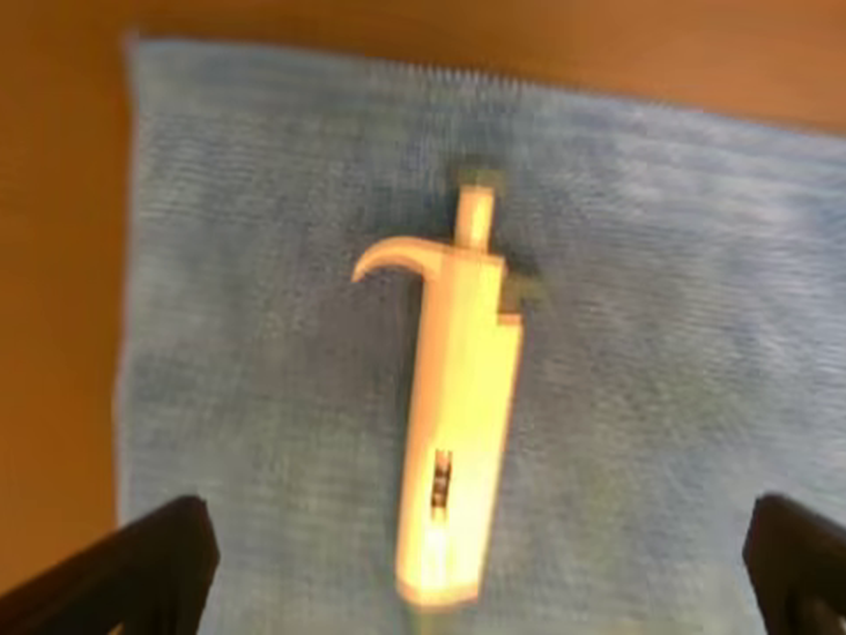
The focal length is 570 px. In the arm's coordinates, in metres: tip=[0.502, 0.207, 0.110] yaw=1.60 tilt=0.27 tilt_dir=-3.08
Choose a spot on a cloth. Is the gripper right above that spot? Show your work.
Cloth: at (785, 272)
Where the gripper would land: (487, 372)
Gap right in the picture ≈ 0.101 m
Gap up in the picture ≈ 0.031 m
Picture right, in the arm's axes = (cos(yaw), sin(yaw)) = (cos(1.60), sin(1.60)) = (-0.029, 1.000)
Picture up, in the arm's axes = (-sin(yaw), cos(yaw)) = (-1.000, -0.029)
Move = gap right * picture right + gap up * picture up = 0.101 * (-0.029, 1.000) + 0.031 * (-1.000, -0.029) = (-0.034, 0.100) m
Target = tip + move = (0.502, 0.207) + (-0.034, 0.100) = (0.468, 0.307) m
Distance to move = sqrt((-0.034)^2 + 0.100^2) = 0.106 m
Lined up (within 0.02 m)? 0.106 >= 0.02, so no
